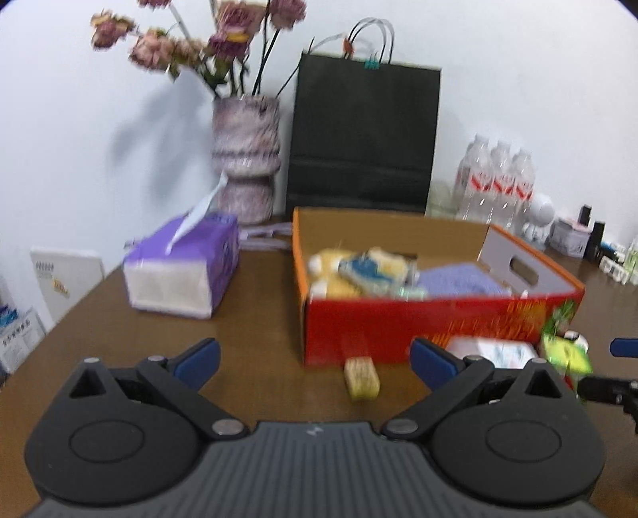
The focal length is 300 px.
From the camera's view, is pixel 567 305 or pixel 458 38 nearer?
pixel 567 305

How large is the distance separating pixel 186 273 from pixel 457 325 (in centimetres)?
25.1

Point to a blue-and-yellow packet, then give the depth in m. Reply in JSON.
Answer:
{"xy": [373, 269], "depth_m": 0.274}

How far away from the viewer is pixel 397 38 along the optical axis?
47.3 centimetres

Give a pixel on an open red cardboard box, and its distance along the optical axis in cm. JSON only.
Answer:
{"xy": [399, 322], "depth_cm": 22.0}

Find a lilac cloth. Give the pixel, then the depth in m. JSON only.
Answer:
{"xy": [459, 281], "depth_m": 0.343}

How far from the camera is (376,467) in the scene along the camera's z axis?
4.6cm

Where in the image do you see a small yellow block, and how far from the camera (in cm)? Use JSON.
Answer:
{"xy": [362, 377], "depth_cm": 22.0}

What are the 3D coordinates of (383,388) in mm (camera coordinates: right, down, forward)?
(54, 98, 224)

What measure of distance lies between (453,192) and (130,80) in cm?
82.4

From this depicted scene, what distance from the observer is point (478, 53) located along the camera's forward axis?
1.523 ft

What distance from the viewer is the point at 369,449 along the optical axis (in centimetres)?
5.2

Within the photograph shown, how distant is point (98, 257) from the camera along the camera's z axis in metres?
0.728

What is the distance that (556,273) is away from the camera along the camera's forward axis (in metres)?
0.294

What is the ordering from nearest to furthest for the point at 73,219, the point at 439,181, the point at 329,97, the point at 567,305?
the point at 567,305
the point at 329,97
the point at 439,181
the point at 73,219

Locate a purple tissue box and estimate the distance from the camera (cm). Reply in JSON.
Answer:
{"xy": [184, 271], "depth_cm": 26.5}

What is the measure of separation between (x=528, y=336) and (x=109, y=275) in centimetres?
53.4

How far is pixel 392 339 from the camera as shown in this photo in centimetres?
22.9

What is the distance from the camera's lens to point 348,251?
1.452 ft

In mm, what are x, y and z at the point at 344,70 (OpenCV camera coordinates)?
(49, -342, 435)

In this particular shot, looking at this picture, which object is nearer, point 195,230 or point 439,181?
point 195,230

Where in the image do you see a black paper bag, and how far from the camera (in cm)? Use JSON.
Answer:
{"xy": [363, 135], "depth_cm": 47.7}

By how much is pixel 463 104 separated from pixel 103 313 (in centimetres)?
74.8
